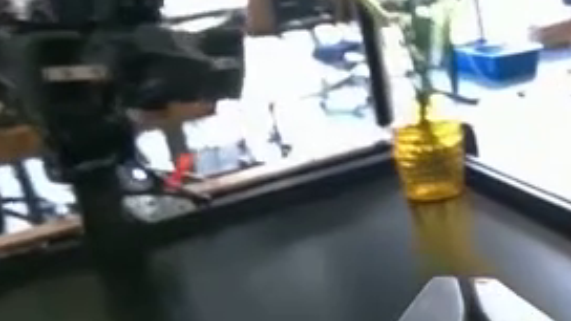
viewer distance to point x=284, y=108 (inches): 199.3
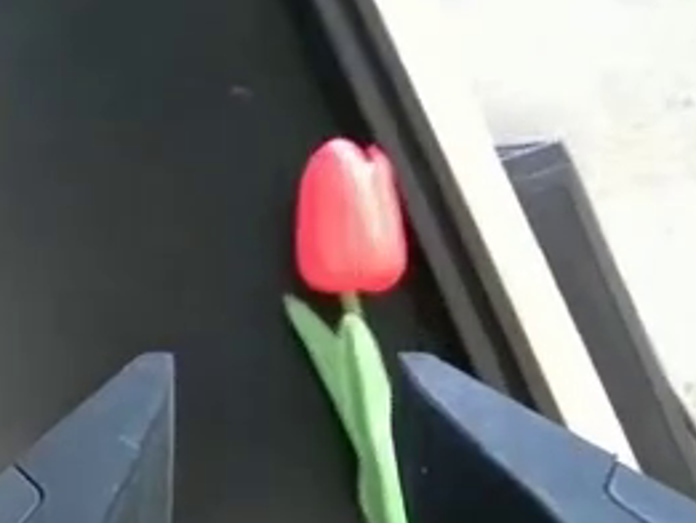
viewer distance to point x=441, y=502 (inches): 3.7
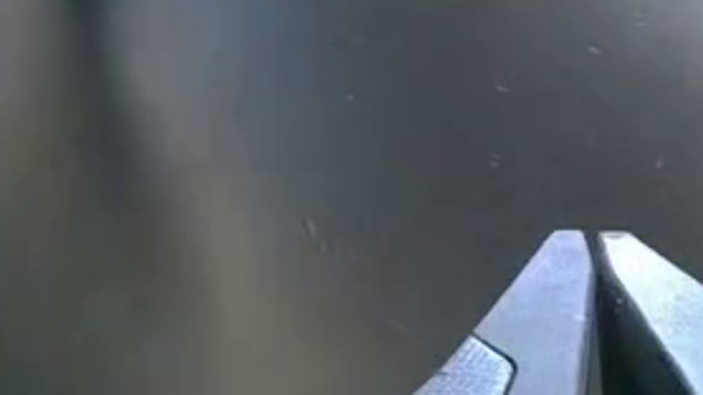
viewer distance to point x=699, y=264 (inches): 13.6
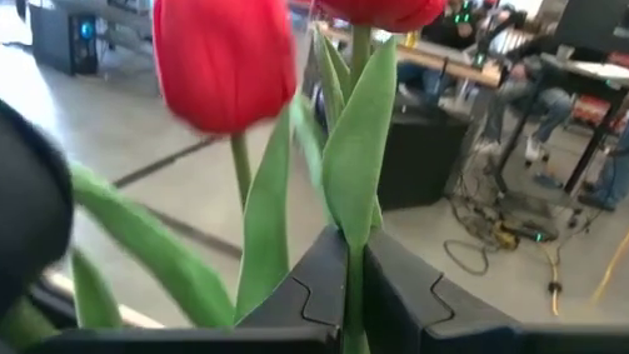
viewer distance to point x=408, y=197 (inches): 93.6
